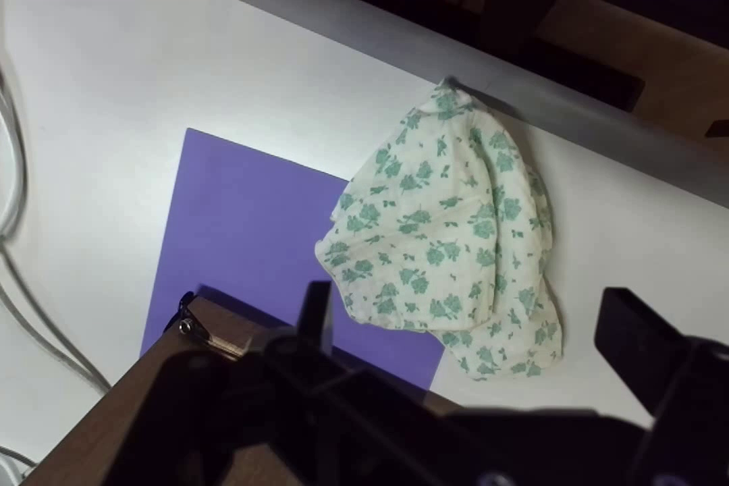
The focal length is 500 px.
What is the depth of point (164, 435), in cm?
8.6
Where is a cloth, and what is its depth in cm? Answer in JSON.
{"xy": [426, 235], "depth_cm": 36.7}
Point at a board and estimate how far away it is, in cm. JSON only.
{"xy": [109, 418], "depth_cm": 34.0}
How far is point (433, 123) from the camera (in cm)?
34.4
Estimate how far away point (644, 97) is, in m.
1.06
